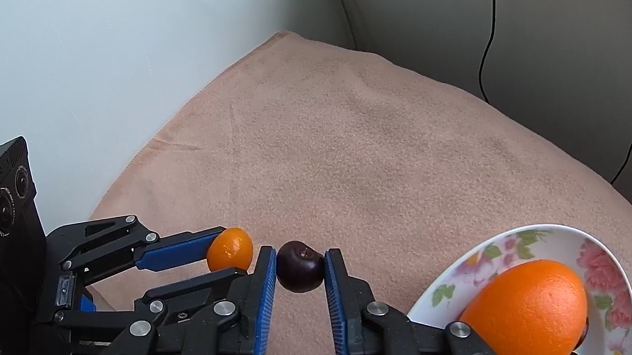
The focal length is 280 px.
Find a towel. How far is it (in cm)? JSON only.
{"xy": [362, 137], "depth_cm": 22.2}
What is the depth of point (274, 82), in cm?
30.7
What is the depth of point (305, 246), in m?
0.127
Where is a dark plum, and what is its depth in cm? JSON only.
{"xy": [301, 266], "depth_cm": 11.9}
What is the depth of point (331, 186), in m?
0.210
